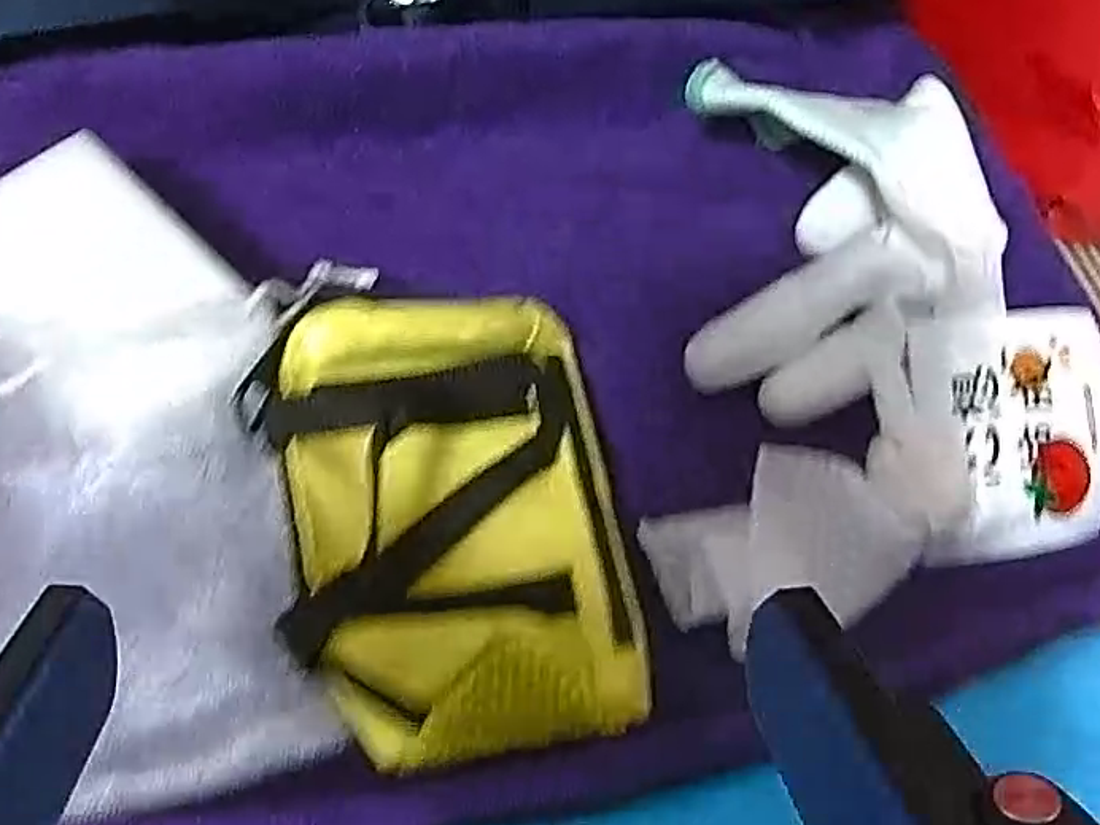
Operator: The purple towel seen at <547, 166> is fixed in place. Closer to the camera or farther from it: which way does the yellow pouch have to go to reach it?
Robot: farther
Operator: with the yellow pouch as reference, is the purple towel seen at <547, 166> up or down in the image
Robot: up
